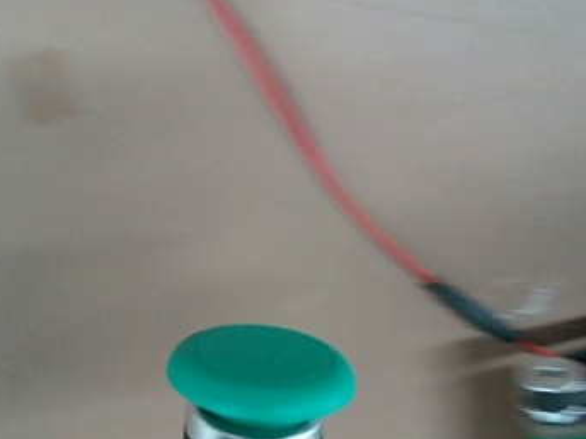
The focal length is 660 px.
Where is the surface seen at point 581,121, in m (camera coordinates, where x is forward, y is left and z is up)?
(0.316, -0.137, 0.046)

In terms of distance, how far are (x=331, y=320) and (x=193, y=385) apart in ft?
0.677

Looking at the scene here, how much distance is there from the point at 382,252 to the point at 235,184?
3.13 inches

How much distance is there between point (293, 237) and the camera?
31.9cm

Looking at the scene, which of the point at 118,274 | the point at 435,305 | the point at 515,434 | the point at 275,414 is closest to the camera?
the point at 275,414

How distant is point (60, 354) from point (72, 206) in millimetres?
77

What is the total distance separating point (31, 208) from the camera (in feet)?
0.990

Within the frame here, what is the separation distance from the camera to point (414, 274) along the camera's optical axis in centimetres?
33.0

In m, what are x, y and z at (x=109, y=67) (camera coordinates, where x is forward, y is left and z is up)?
(0.287, 0.079, 0.065)

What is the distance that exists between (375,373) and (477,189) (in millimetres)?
109

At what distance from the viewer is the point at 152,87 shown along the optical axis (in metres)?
0.292

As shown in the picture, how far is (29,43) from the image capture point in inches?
11.08

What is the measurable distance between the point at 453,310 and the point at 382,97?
0.380 ft

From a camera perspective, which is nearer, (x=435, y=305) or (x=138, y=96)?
(x=138, y=96)

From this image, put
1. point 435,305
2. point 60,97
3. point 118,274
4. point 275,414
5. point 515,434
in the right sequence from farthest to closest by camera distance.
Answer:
point 515,434 → point 435,305 → point 118,274 → point 60,97 → point 275,414

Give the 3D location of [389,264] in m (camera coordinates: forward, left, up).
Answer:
(0.328, -0.048, -0.023)

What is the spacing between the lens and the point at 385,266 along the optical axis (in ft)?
1.074

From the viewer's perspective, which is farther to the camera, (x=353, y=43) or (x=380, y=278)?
(x=380, y=278)

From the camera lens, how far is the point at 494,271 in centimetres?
33.4

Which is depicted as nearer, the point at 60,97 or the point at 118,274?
the point at 60,97

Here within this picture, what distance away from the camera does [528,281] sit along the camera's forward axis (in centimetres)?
33.8

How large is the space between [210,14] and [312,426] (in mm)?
203

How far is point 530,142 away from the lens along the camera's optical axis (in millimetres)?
316
